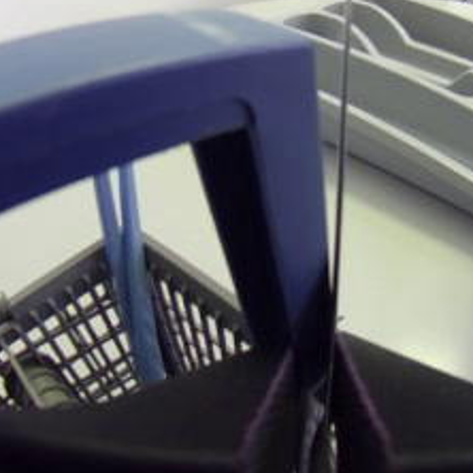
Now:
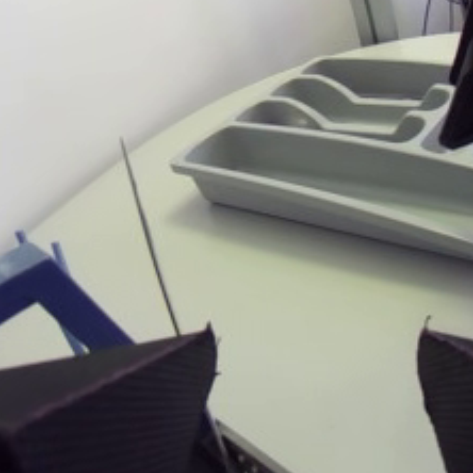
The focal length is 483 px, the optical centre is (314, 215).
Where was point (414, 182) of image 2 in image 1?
[468, 141]
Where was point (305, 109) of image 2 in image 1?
[359, 35]
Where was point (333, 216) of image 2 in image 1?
[382, 150]
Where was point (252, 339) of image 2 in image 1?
hidden
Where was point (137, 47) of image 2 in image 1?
out of view
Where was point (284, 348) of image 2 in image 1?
hidden
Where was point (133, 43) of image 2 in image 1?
out of view
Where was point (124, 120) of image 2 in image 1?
out of view
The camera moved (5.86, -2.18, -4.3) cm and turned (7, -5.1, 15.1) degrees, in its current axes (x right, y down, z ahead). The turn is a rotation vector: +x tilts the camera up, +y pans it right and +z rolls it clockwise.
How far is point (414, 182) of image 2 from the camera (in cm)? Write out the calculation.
In image 1: (468, 141)
Lens distortion: too large to triangulate
Depth ≈ 42.1 cm
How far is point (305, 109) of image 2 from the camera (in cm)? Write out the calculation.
In image 1: (359, 35)
Lens distortion: too large to triangulate
Depth ≈ 54.8 cm
